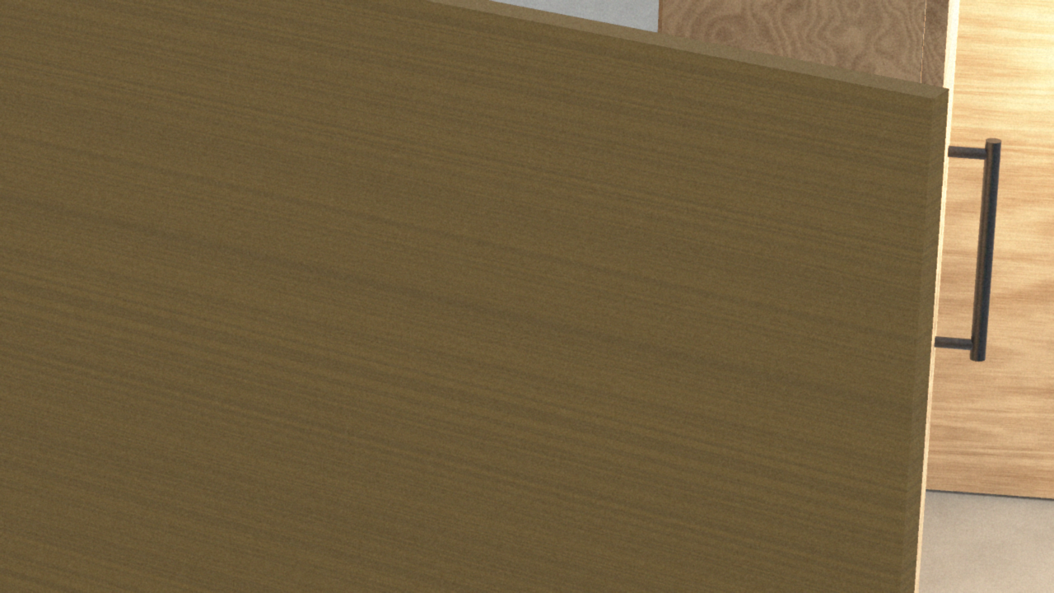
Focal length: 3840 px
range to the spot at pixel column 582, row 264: 2.09 m
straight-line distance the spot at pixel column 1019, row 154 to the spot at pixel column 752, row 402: 0.83 m
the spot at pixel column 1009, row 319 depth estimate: 2.89 m
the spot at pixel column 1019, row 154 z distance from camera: 2.85 m
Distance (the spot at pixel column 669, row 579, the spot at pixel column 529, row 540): 0.09 m
